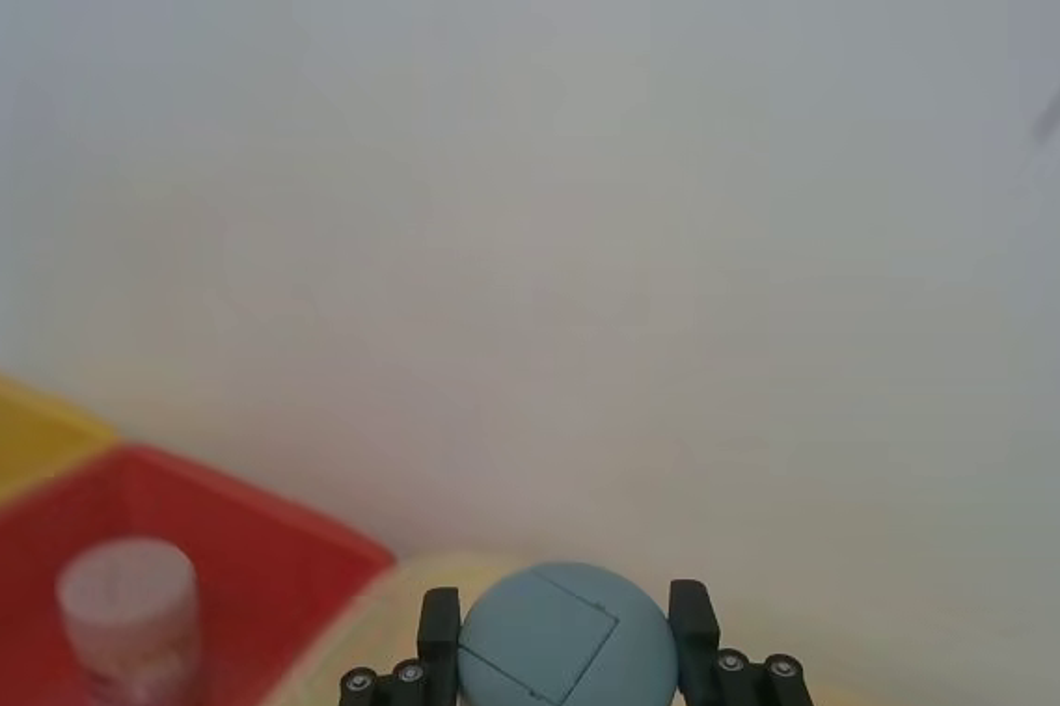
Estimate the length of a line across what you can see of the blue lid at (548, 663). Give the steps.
Physical size ≈ 4.6 cm
Opposite edges: (459, 667), (675, 658)
Size in the image = sqrt((675 - 459)^2 + (667 - 658)^2) = 216 px
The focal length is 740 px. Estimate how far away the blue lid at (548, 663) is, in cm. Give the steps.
Distance = focal length * physical size / size in the image = 740 * 4.6 / 216 = 15.8 cm
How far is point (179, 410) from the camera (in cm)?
48.6
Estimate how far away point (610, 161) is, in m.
0.31
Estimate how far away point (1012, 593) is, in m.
0.34
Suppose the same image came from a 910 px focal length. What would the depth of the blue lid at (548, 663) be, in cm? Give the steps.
Distance = focal length * physical size / size in the image = 910 * 4.6 / 216 = 19.4 cm
